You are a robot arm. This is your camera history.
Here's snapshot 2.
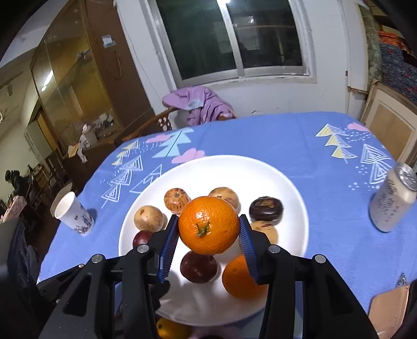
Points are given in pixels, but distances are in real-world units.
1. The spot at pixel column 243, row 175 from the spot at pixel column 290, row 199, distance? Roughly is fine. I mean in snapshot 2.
9 cm.
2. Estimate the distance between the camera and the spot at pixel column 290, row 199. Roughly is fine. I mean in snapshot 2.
19 cm.
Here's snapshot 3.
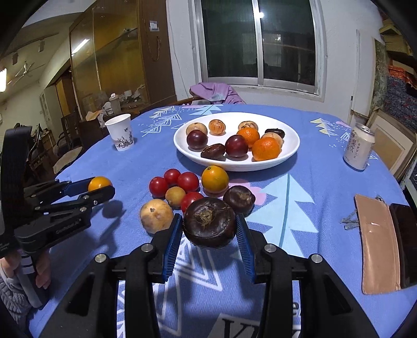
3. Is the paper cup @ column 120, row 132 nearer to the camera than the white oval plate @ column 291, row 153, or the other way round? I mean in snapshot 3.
The white oval plate.
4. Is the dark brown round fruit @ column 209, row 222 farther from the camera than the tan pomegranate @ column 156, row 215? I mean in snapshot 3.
No.
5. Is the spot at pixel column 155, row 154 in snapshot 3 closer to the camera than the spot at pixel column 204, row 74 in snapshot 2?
Yes.
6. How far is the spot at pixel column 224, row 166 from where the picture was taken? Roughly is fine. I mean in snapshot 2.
27 cm.
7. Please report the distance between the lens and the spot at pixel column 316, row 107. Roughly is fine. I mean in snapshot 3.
105 cm.
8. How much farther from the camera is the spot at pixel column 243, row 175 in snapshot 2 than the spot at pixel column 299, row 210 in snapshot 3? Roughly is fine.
7 cm.
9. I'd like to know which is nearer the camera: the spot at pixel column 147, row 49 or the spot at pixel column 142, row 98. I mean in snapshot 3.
The spot at pixel column 147, row 49.
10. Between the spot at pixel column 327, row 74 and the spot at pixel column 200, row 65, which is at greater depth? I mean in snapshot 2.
The spot at pixel column 200, row 65.
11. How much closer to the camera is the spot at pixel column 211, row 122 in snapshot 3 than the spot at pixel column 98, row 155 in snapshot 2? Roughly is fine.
65 cm.
